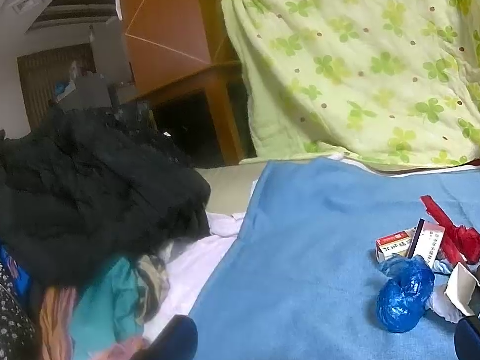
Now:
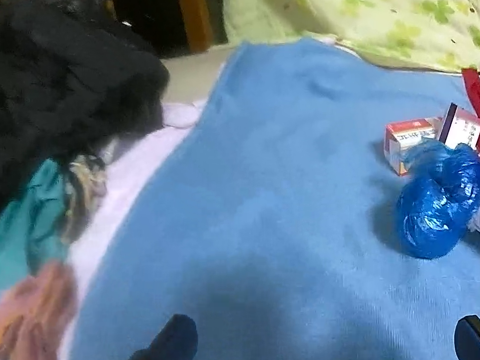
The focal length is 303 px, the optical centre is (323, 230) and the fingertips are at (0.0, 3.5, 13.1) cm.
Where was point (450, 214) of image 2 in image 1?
[405, 304]
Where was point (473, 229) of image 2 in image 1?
[430, 309]
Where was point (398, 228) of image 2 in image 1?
[377, 315]
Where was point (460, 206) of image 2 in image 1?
[411, 298]
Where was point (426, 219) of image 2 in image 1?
[392, 308]
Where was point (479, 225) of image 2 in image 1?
[432, 308]
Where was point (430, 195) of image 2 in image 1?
[393, 293]
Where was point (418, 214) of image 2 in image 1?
[387, 305]
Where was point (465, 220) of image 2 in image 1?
[422, 306]
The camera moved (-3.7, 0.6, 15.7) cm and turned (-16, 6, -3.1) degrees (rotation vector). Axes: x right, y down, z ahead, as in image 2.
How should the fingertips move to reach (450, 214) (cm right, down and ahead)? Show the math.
In image 1: (405, 304)
Lens distortion: small
Without the rotation = (405, 304) rotated by (16, -6, 3.1) degrees = (368, 221)
Disparity in x = 368 - 450 = -82 px
Pixels from centre = 368 - 323 = 45 px
Depth = (focal length × move right - pixels from centre × move ahead) / disparity = (303 × (-3.7) - 45 × 15.7) / (-82) = (-1121.1 - 706.5) / (-82) = -1827.6 / (-82) = 22.3 cm
Right of the camera ≈ 10.0 cm
Down from the camera ≈ -1.2 cm
Offset = (right, down, depth) - fingertips = (10.0, -1.2, 22.3) - (0.0, 3.5, 13.1) = (10.0, -4.7, 9.2) cm
Between the fingers? no
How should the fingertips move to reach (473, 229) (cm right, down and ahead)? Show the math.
In image 1: (430, 309)
Lens distortion: significant, but it mostly cancels in the depth
Without the rotation = (430, 309) rotated by (16, -6, 3.1) degrees = (390, 226)
Disparity in x = 390 - 473 = -83 px
Pixels from centre = 390 - 323 = 67 px
Depth = (focal length × move right - pixels from centre × move ahead) / disparity = (303 × (-3.7) - 67 × 15.7) / (-83) = (-1121.1 - 1051.9) / (-83) = -2173 / (-83) = 26.2 cm
Right of the camera ≈ 14.2 cm
Down from the camera ≈ -0.1 cm
Offset = (right, down, depth) - fingertips = (14.2, -0.1, 26.2) - (0.0, 3.5, 13.1) = (14.2, -3.6, 13.1) cm
Between the fingers? no
